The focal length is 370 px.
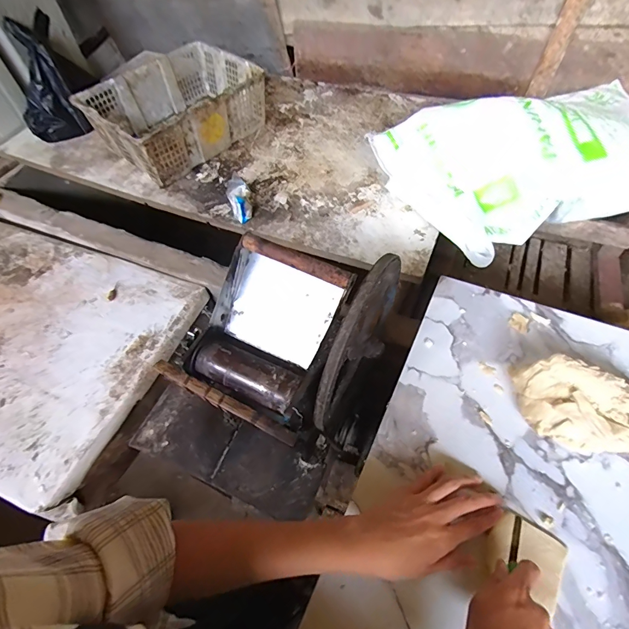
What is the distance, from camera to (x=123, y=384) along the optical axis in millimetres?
779

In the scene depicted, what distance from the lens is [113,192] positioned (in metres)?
1.143

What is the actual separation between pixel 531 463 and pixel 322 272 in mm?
332

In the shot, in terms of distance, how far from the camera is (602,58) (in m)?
1.101

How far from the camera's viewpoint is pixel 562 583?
36.0cm

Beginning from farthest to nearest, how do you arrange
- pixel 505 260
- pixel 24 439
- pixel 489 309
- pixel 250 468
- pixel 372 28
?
pixel 372 28, pixel 505 260, pixel 24 439, pixel 250 468, pixel 489 309

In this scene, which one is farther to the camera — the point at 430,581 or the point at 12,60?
the point at 12,60

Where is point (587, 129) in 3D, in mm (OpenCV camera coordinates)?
(591, -399, 803)

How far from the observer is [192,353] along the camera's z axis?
516mm

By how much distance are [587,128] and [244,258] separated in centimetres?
81.0

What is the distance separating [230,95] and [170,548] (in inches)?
44.31

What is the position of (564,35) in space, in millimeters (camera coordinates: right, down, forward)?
(727, -813, 1080)

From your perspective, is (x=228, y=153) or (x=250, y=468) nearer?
(x=250, y=468)

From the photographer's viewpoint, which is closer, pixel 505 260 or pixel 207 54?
pixel 505 260

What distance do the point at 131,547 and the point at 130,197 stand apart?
3.417ft

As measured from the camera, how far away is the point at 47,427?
735mm

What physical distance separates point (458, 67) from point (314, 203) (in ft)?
2.384

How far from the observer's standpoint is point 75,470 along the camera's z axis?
2.298ft

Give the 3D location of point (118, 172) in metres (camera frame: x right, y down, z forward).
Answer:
(-0.589, -0.428, 1.116)

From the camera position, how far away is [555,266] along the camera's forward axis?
3.482ft

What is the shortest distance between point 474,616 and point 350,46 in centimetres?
154.1

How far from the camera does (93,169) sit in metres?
1.112

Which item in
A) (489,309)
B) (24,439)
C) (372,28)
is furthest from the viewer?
(372,28)
